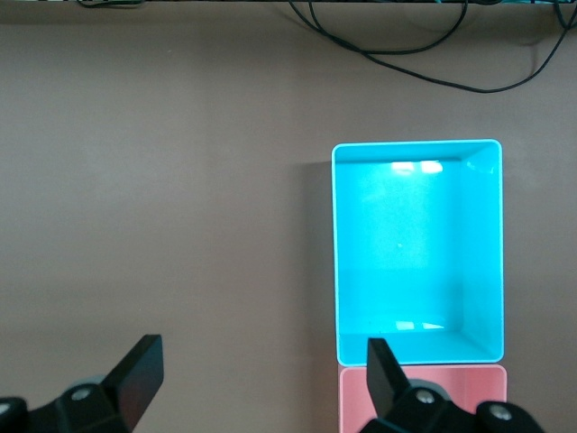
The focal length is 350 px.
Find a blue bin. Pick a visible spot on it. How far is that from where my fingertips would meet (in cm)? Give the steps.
Where the fingertips would meet: pixel (267, 345), depth ≈ 16.4 cm
Blue bin: pixel (417, 205), depth ≈ 59.2 cm
Forward = object depth − fingertip depth = 59.2 − 16.4 = 42.8 cm
Right of the fingertips ≈ 22.7 cm
Down from the fingertips ≈ -8.1 cm
Straight-line distance = √(forward² + right² + down²) = √(42.8² + 22.7² + (-8.1)²) = 49.1 cm
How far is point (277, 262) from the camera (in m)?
0.598
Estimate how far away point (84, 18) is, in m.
0.590
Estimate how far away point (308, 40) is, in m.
0.586
